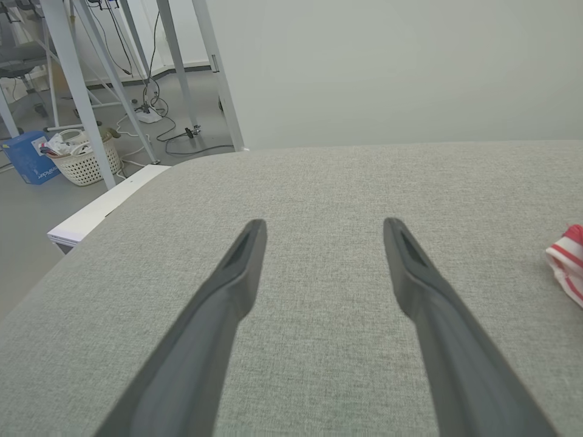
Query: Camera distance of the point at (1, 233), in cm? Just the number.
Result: 118
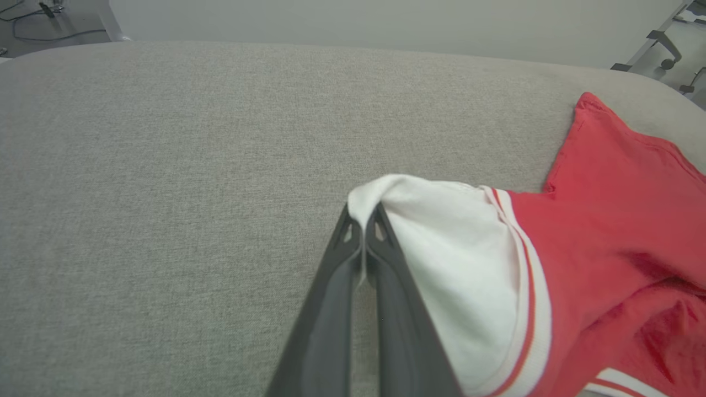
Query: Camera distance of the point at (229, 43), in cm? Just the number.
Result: 32
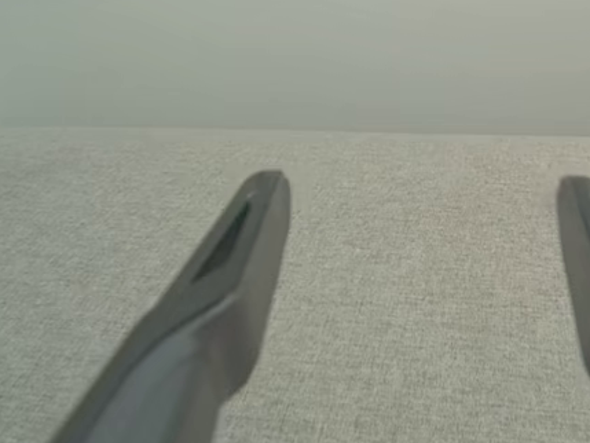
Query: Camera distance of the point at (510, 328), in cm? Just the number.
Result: 28
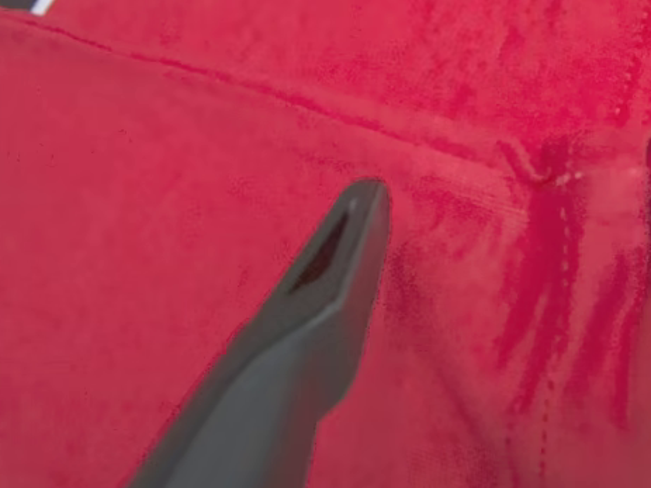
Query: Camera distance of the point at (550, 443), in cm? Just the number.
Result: 11
